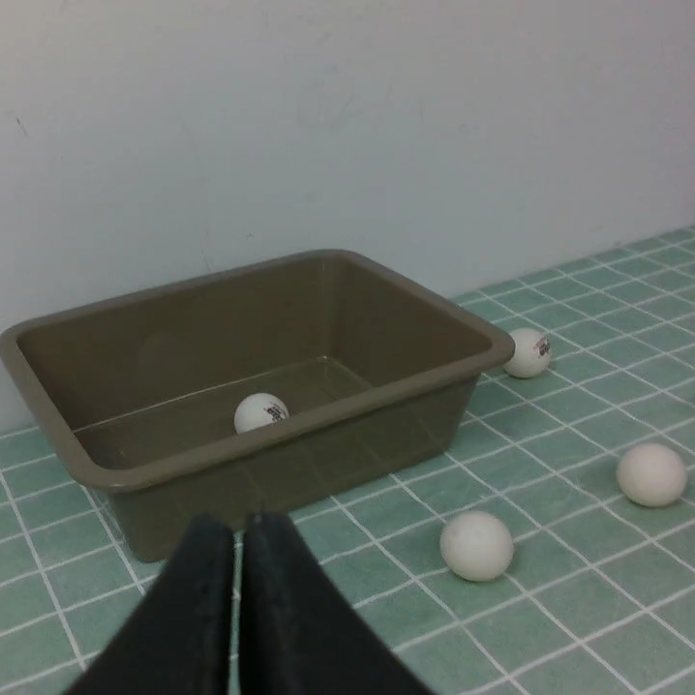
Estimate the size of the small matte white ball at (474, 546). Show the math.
Physical size ~ 3.9 cm
Edges: (440, 546), (512, 546)
Apparent size = 512 - 440 = 72 px
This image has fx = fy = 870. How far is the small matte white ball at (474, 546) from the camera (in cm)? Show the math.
Depth = focal length * physical size / apparent size = 870 * 3.9 / 72 = 47.1 cm
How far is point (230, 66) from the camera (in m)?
0.650
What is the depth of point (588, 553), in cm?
52.8
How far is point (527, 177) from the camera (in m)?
0.834
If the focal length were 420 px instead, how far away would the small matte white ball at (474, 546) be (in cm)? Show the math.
Depth = focal length * physical size / apparent size = 420 * 3.9 / 72 = 22.8 cm
